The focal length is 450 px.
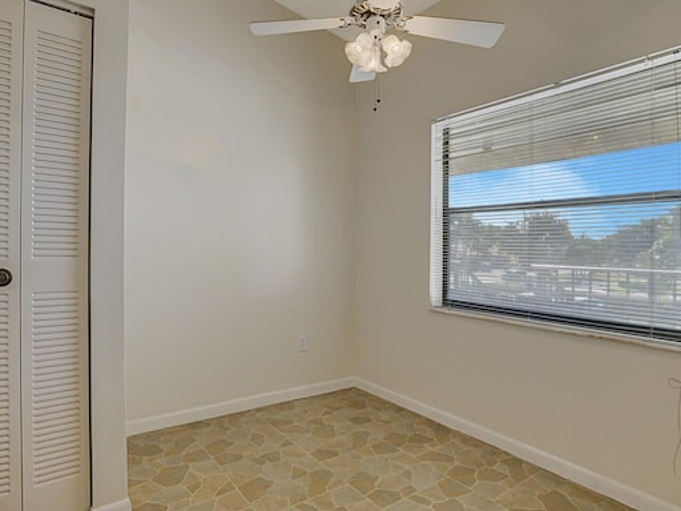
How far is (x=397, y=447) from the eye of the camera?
2743 millimetres

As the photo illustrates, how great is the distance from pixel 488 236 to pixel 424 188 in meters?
0.57

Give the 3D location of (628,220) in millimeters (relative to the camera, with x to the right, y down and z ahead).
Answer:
(1381, -169, 2257)

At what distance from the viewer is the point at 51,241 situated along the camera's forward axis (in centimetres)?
178

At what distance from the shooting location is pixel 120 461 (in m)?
1.91

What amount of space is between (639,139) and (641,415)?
1289mm

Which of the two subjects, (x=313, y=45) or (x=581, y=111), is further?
(x=313, y=45)

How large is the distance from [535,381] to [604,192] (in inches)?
42.2

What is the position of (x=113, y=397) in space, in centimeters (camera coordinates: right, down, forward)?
(-97, 61, 190)

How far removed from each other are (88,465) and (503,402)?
7.28 feet

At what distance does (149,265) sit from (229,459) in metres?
1.28

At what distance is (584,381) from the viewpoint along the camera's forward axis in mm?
2368

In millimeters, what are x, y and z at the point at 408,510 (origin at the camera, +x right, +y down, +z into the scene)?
(313, 1173, 2106)

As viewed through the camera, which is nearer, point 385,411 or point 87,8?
point 87,8

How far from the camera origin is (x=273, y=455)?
2598 millimetres

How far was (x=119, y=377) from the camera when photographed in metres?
1.91

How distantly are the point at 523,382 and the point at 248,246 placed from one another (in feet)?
6.53

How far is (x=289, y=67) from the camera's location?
11.2 ft

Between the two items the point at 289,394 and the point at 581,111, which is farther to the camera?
the point at 289,394

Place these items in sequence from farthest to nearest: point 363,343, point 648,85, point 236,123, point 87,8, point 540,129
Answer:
point 363,343 > point 236,123 > point 540,129 > point 648,85 > point 87,8

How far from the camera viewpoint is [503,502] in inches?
86.1

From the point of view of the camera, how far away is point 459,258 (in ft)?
10.2

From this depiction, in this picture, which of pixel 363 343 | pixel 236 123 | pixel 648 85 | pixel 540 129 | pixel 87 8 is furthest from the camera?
pixel 363 343
